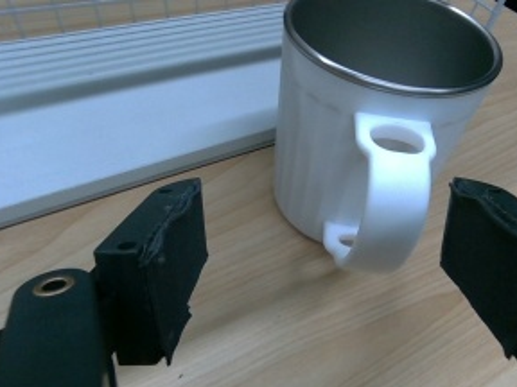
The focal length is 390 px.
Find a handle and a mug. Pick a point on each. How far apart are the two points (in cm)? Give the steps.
Handle: at (386, 203), depth: about 12.6 cm
Mug: at (377, 126), depth: about 13.7 cm
Offset in the image plane: about 2.7 cm
Depth offset = 13.7 - 12.6 = 1.1 cm
Distance = sqrt(offset in the image plane^2 + depth offset^2) = sqrt(2.7^2 + 1.1^2) = 2.9 cm
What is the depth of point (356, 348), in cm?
17.5
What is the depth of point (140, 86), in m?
0.25
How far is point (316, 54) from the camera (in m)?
0.14
